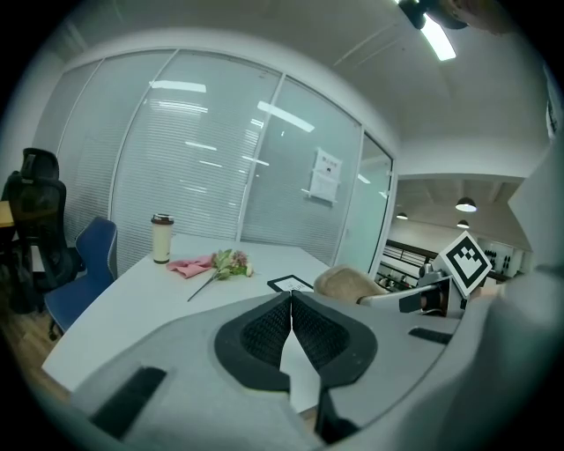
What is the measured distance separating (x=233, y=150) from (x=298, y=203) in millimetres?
676

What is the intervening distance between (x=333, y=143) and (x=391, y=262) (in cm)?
234.0

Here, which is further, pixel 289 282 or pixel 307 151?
pixel 307 151

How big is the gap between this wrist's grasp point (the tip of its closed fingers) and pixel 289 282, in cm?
46.3

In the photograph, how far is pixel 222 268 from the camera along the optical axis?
1.412 ft

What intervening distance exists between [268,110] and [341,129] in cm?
81.1

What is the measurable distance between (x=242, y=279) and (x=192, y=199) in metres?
0.707

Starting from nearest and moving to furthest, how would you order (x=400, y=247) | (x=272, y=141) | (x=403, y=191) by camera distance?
1. (x=272, y=141)
2. (x=400, y=247)
3. (x=403, y=191)

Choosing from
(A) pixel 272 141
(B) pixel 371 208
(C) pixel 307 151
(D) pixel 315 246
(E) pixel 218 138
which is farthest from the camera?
(B) pixel 371 208

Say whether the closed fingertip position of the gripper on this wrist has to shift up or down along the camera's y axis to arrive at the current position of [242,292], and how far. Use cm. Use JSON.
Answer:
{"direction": "down", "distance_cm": 17.0}

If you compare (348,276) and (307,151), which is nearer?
(348,276)

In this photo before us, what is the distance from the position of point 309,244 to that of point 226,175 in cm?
94.9

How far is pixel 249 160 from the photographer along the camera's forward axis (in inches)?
36.37

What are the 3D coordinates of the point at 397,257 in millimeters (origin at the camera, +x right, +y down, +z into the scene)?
(2087, 595, 2045)

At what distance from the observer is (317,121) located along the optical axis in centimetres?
107.5

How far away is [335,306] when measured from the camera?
7.9 centimetres

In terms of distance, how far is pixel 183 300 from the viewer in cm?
28.4

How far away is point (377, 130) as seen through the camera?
1414 millimetres

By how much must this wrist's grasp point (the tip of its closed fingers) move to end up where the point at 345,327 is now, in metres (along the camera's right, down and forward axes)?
(0.023, -0.001, -0.054)

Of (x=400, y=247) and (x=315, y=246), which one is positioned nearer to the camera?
(x=315, y=246)

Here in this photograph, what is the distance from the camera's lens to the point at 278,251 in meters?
0.961

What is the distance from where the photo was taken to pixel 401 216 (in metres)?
2.585

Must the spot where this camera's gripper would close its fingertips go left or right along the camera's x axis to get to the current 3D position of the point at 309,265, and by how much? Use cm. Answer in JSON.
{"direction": "right", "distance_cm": 13.8}

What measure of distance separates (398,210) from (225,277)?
373.7 centimetres

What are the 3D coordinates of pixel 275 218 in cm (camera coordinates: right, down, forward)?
(-8.8, -6.7, 109.5)

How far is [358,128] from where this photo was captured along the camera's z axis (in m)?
1.281

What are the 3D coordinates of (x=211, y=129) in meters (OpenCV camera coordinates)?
(-0.538, -0.708, 0.767)
